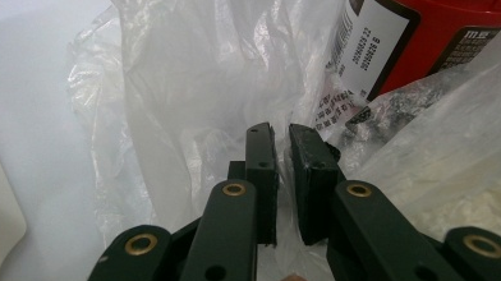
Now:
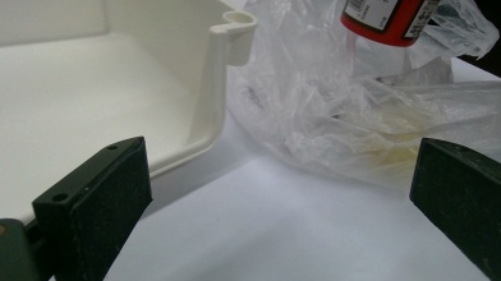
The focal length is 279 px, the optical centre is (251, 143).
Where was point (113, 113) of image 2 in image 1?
out of view
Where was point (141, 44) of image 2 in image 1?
out of view
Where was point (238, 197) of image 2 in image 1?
out of view
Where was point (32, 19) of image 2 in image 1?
out of view
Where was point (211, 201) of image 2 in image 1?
out of view
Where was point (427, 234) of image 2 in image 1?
out of view
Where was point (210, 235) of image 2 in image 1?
out of view
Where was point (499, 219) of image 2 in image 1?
on the gripper
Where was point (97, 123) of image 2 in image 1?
out of view
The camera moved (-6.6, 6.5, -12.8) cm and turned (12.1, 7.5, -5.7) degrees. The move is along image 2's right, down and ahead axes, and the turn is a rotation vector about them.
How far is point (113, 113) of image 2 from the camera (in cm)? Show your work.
In image 1: out of view, so can't triangulate
Estimated depth ≈ 19.3 cm
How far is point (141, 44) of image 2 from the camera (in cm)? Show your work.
In image 1: out of view, so can't triangulate
Estimated depth ≈ 25.8 cm
